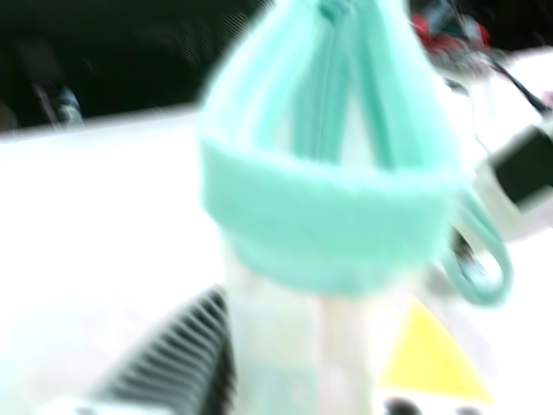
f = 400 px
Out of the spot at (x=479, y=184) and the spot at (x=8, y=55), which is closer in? The spot at (x=479, y=184)
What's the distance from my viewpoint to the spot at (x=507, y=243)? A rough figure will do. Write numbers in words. Twenty-two centimetres
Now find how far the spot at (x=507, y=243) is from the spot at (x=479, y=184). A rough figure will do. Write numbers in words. Four centimetres
